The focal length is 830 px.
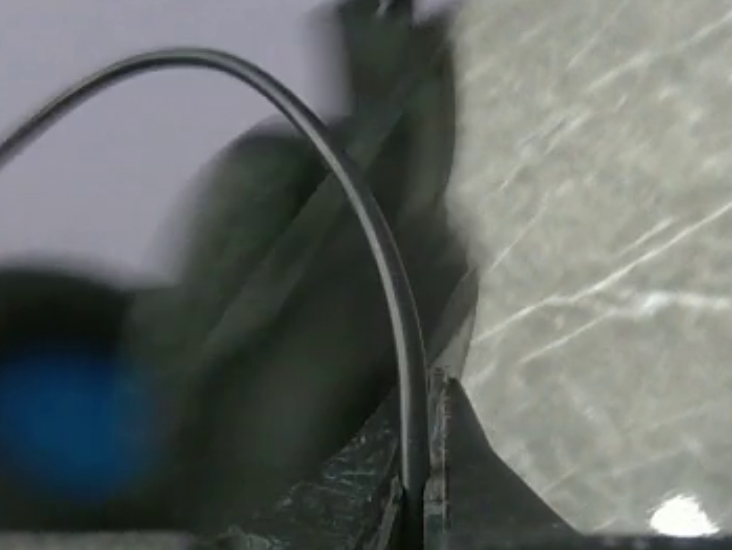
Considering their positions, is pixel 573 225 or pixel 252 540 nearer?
pixel 252 540

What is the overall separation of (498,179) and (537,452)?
0.20 metres

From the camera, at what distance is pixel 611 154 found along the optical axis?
0.46 metres

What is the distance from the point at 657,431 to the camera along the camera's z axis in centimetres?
34.9

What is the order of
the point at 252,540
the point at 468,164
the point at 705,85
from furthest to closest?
the point at 468,164 > the point at 705,85 > the point at 252,540

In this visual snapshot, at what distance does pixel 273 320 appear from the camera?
0.17 metres

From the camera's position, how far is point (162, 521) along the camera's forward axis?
0.527 ft

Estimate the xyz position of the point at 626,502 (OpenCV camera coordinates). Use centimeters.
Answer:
(11.3, 9.9, 34.5)

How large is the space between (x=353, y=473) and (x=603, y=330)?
0.33m

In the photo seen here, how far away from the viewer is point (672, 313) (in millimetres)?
372

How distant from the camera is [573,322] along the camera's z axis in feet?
1.37

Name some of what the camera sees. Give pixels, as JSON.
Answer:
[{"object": "thin black cable", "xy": [334, 156]}]

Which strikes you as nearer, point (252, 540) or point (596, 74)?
point (252, 540)

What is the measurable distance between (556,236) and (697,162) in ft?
0.29

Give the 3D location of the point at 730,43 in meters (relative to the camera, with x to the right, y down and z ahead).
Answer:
(0.195, -0.125, 0.425)

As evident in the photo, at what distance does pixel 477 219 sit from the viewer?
0.52 m

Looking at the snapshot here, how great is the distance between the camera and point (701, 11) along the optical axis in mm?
454
